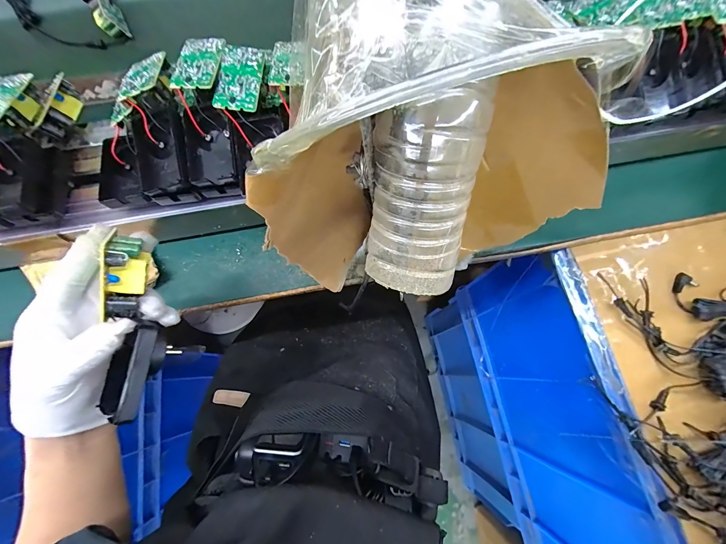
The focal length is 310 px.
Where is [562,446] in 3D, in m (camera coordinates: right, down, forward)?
(0.330, 0.289, 0.517)

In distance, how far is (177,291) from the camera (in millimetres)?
341

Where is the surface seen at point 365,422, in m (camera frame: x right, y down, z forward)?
(0.003, 0.178, 0.368)

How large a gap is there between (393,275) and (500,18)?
0.460ft

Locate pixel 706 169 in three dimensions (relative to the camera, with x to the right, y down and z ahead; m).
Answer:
(0.444, -0.132, 0.404)

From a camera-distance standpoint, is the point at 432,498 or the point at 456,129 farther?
the point at 432,498

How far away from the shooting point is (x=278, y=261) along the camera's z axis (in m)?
0.351

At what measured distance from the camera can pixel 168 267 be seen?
1.134 ft

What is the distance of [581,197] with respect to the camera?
0.217 m

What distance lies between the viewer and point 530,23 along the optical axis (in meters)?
0.111

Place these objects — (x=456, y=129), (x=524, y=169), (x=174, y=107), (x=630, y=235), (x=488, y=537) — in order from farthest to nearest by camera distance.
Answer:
(x=488, y=537) → (x=630, y=235) → (x=174, y=107) → (x=524, y=169) → (x=456, y=129)

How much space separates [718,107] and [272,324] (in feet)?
2.100

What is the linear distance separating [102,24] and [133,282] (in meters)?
0.433

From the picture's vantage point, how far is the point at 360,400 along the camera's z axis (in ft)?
1.307

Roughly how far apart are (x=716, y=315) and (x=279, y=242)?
18.44 inches

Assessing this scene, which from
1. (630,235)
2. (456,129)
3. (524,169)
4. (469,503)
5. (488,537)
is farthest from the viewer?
(469,503)

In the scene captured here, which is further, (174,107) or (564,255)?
(564,255)

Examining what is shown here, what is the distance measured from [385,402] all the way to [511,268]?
0.938 ft

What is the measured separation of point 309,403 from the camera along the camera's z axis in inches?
15.24

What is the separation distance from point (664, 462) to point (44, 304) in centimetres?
54.0

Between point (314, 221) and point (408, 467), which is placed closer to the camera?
point (314, 221)

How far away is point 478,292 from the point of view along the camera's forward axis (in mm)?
643

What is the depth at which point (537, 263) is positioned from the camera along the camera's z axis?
41.9 centimetres
